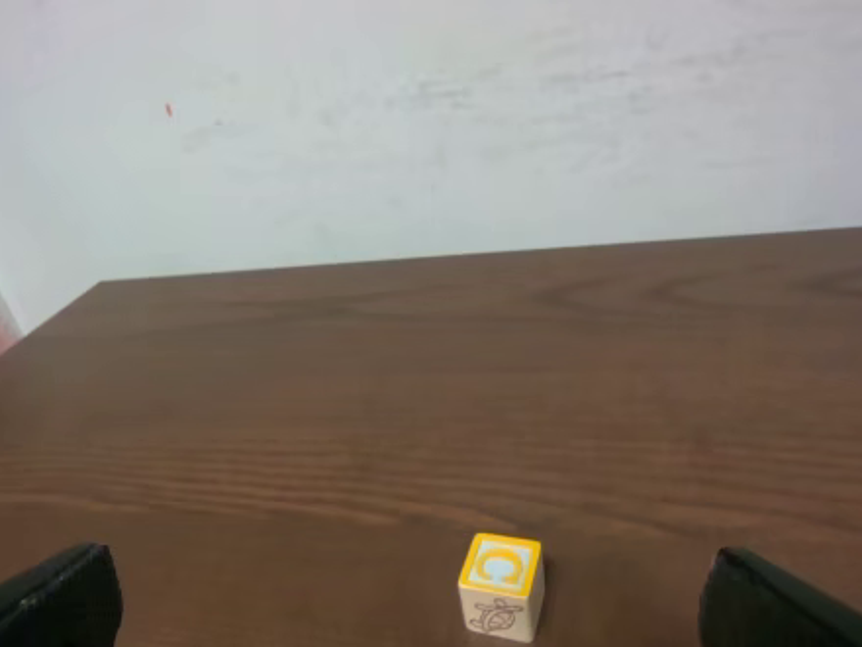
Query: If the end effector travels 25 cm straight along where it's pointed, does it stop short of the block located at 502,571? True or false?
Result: false
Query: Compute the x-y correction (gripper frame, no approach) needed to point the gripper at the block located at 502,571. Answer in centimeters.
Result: 4.1 cm right, 12.4 cm down
